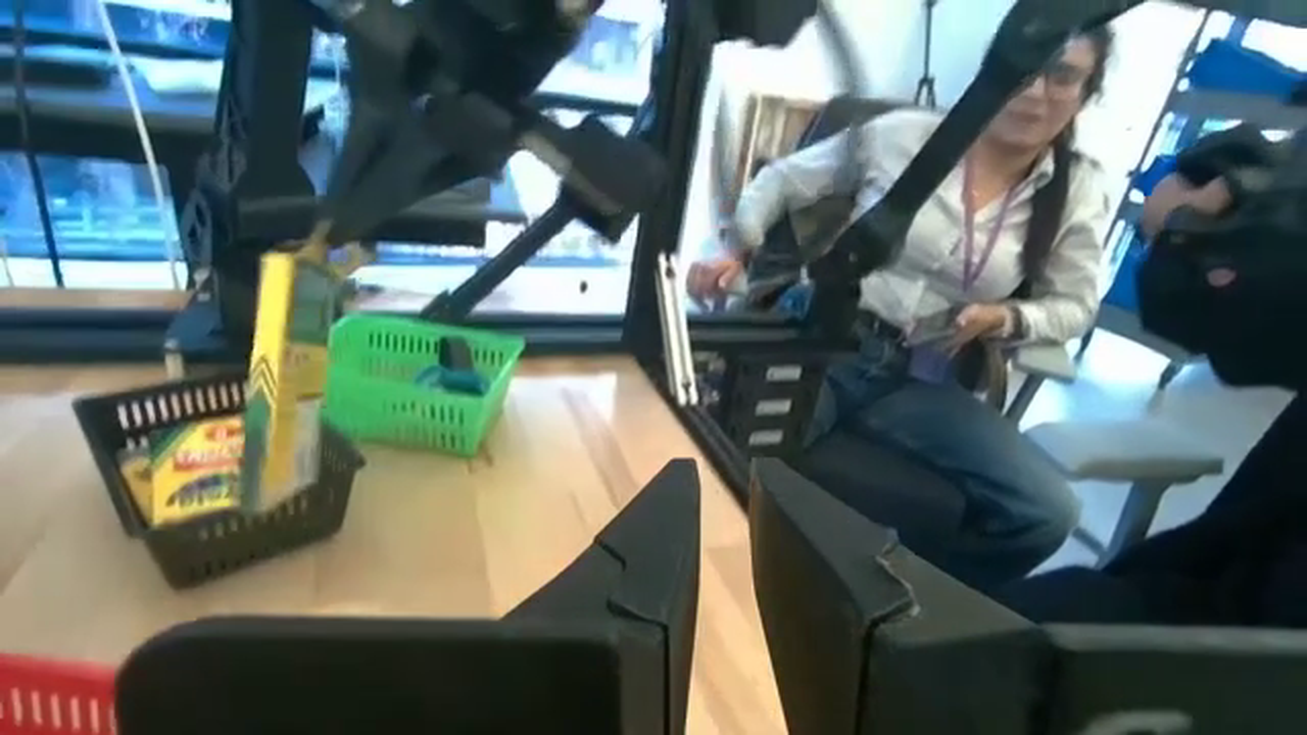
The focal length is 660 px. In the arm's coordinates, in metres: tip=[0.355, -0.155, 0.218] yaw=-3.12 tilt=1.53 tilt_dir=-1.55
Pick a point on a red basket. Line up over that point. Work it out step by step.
Red basket: at (56, 695)
Going straight down, the gripper lands: below the picture
Error right in the picture ≈ -0.209 m
Error up in the picture ≈ 0.084 m
Picture right, in the arm's axes = (cos(yaw), sin(yaw)) = (cos(-3.12), sin(-3.12)) = (-1.000, -0.022)
Picture up, in the arm's axes = (-sin(yaw), cos(yaw)) = (0.022, -1.000)
Move = error right × picture right + error up × picture up = -0.209 × (-1.000, -0.022) + 0.084 × (0.022, -1.000) = (0.211, -0.079) m
Target = tip + move = (0.355, -0.155) + (0.211, -0.079) = (0.566, -0.234) m
Length of the move = √(0.211² + (-0.079)²) = 0.225 m
Lined up before the move (within 0.02 m)? 0.225 ≥ 0.02, so no
